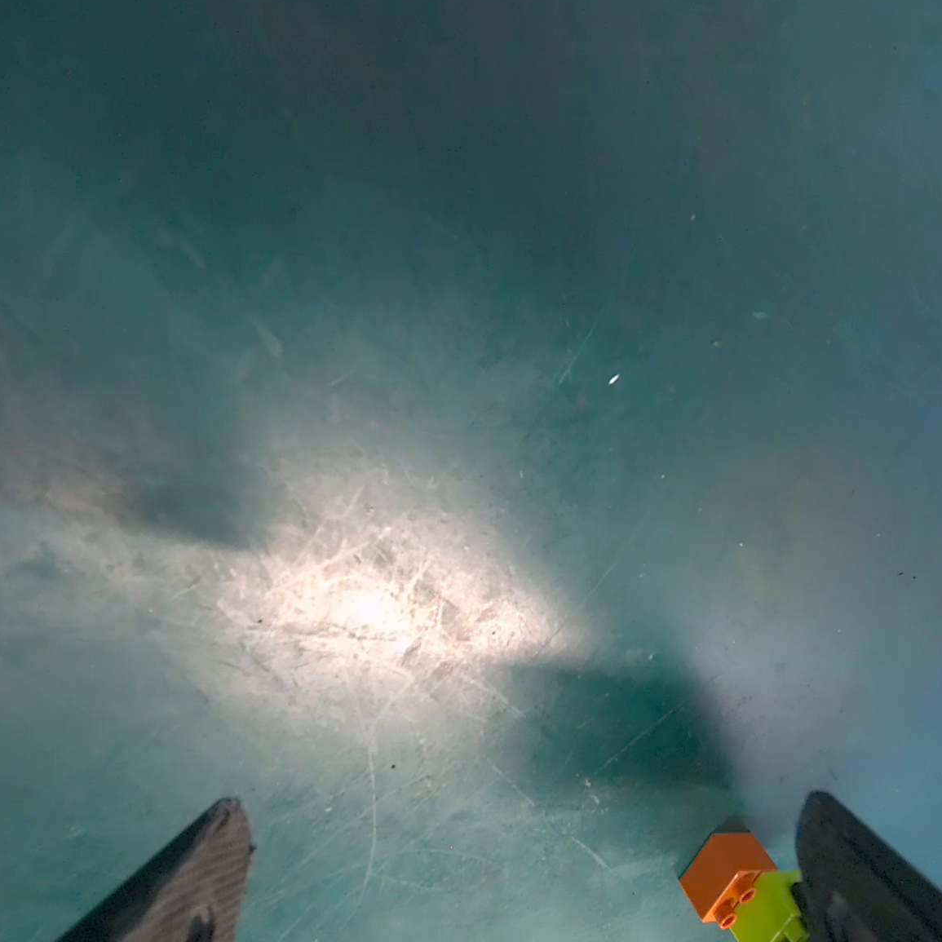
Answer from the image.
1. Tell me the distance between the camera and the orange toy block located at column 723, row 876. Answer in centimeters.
25.0 centimetres
